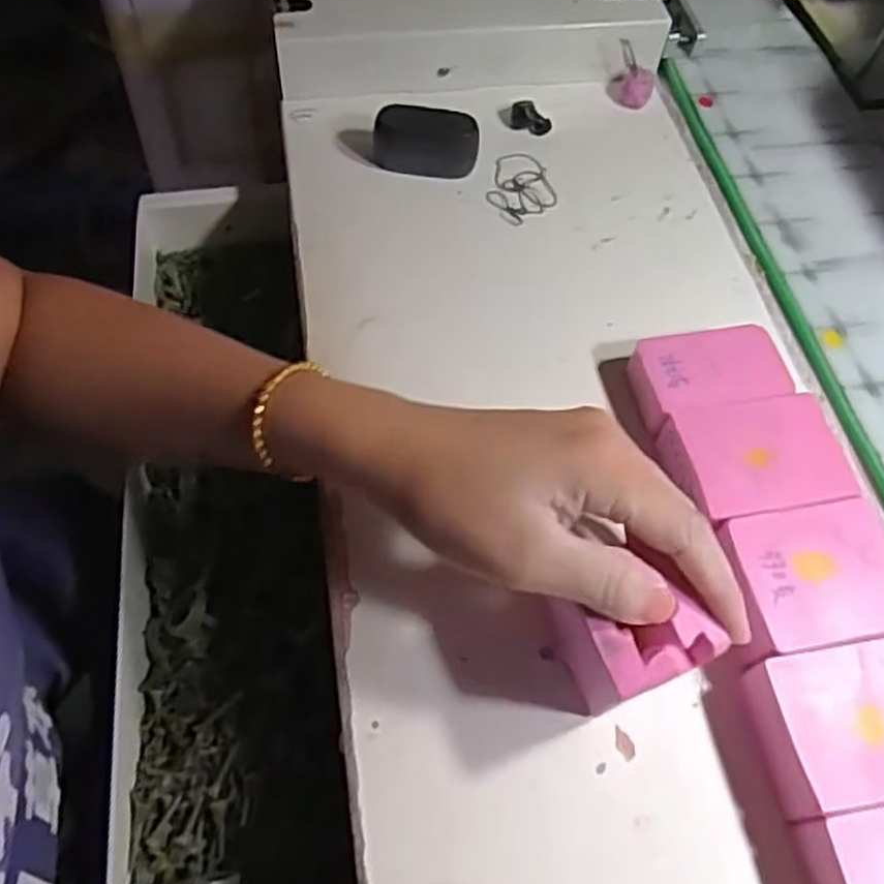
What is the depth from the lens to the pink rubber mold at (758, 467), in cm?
37.0
